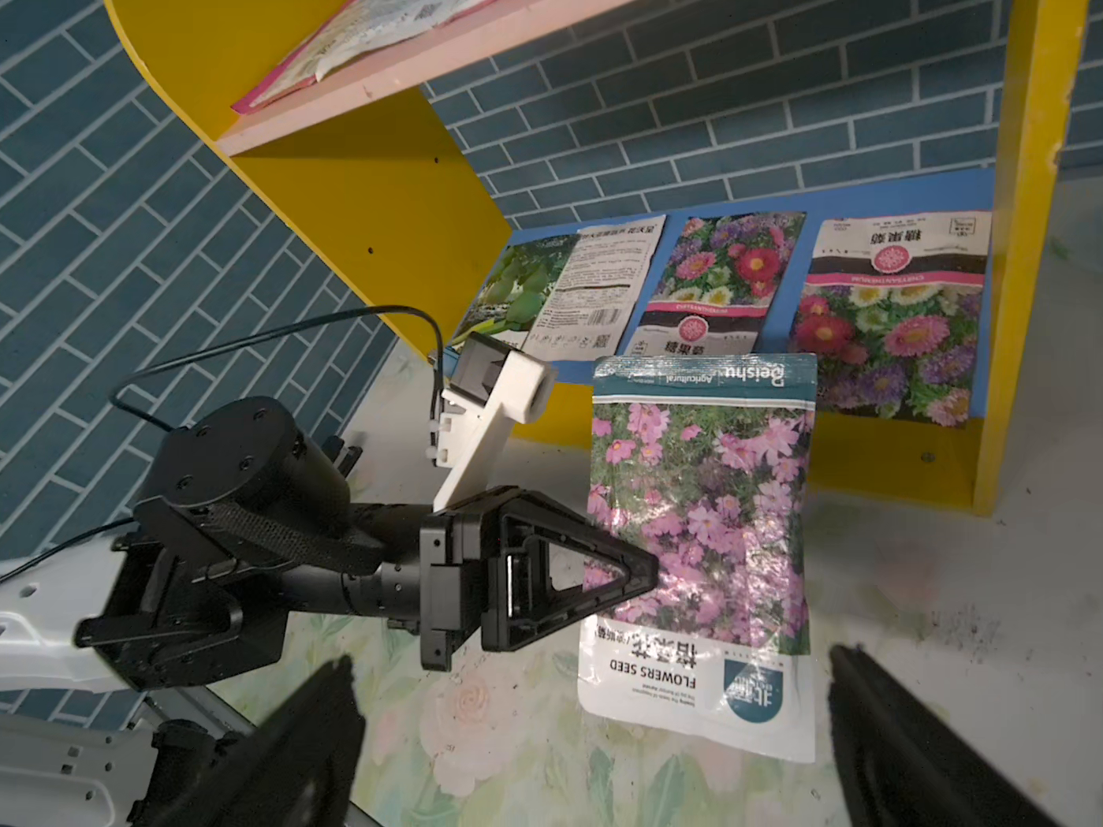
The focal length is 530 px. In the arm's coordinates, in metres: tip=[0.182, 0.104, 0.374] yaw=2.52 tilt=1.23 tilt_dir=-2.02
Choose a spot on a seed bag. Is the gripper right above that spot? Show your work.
Seed bag: at (694, 658)
Spot straight below the gripper: (830, 824)
Error right in the picture ≈ -0.026 m
Error up in the picture ≈ 0.048 m
Picture right, in the arm's axes = (cos(yaw), sin(yaw)) = (cos(2.52), sin(2.52)) = (-0.813, 0.582)
Picture up, in the arm's axes = (-sin(yaw), cos(yaw)) = (-0.582, -0.813)
Move = error right · picture right + error up · picture up = -0.026 · (-0.813, 0.582) + 0.048 · (-0.582, -0.813) = (-0.007, -0.054) m
Target = tip + move = (0.182, 0.104) + (-0.007, -0.054) = (0.175, 0.050) m
Length of the move = √((-0.007)² + (-0.054)²) = 0.054 m
Lined up (within 0.02 m)? 0.054 ≥ 0.02, so no
